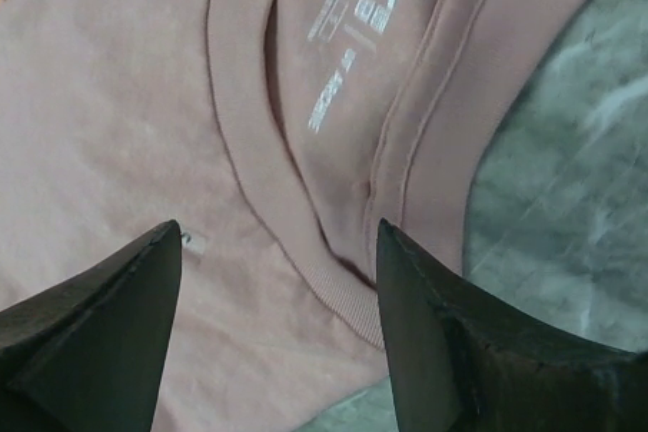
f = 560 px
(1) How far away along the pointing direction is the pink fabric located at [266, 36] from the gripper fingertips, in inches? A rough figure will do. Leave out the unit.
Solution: 2
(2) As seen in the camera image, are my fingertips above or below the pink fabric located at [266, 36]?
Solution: Below
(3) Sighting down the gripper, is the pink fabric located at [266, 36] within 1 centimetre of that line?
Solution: Nope
